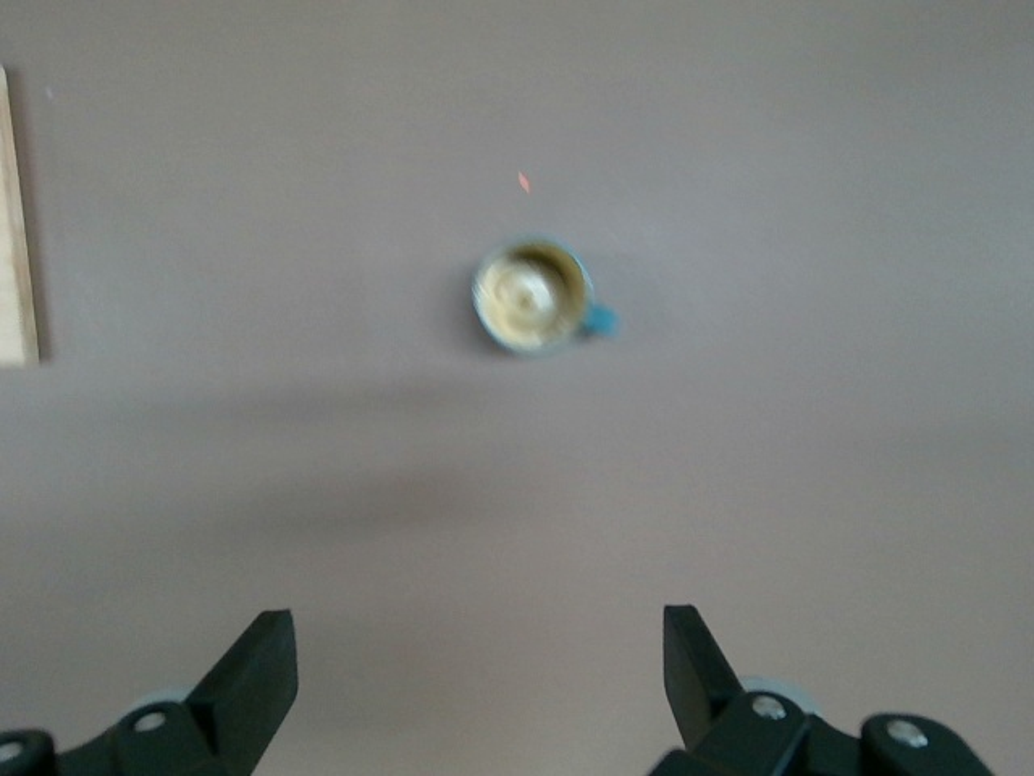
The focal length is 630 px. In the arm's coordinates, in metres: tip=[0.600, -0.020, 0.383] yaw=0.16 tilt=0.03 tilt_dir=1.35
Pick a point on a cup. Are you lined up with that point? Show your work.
Cup: at (533, 286)
Where the gripper would land: (499, 422)
Offset right in the picture: about 0.031 m
Offset up in the picture: about 0.115 m
Picture right, in the arm's axes = (cos(yaw), sin(yaw)) = (cos(0.16), sin(0.16)) = (0.987, 0.159)
Picture up, in the arm's axes = (-sin(yaw), cos(yaw)) = (-0.159, 0.987)
Move = offset right * picture right + offset up * picture up = 0.031 * (0.987, 0.159) + 0.115 * (-0.159, 0.987) = (0.012, 0.118) m
New position = tip + move = (0.600, -0.020) + (0.012, 0.118) = (0.612, 0.098) m
Length of the move = sqrt(0.012^2 + 0.118^2) = 0.119 m
Lined up (within 0.02 m)? 0.119 >= 0.02, so no
